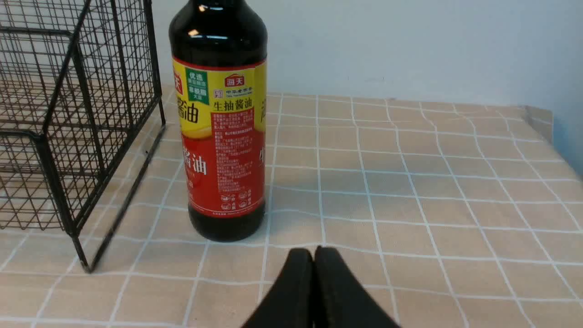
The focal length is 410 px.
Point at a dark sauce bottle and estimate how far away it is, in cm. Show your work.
Pixel: (221, 123)
Endpoints: (179, 121), (265, 121)
Span in pixels = 265 - 179 = 86 px
Physical span ≈ 6.3 cm
Depth = focal length · physical span / span in pixels = 410 · 6.3 / 86 = 30.0 cm
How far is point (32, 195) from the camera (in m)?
0.400
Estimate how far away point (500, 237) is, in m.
0.400
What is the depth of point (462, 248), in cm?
38.4
